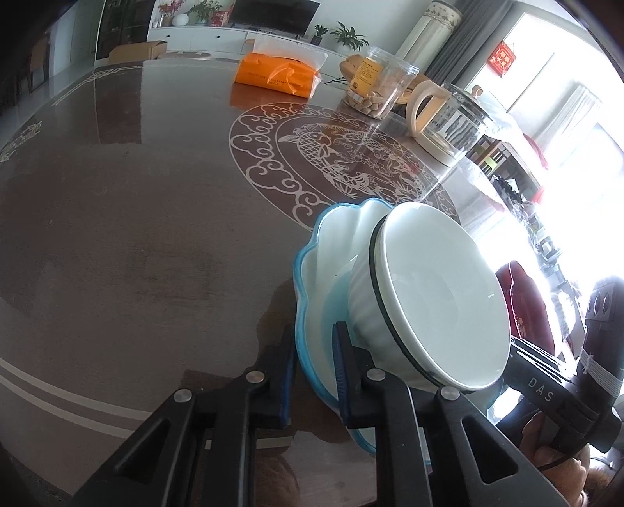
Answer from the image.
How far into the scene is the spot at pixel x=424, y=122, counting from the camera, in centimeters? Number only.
42.9

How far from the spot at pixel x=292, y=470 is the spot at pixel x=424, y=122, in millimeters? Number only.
613

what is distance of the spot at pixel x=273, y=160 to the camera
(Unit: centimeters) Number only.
22.7

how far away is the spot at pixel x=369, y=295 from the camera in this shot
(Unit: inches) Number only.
3.8

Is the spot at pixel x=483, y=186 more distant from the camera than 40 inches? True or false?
False.

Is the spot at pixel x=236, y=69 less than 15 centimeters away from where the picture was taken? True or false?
False.

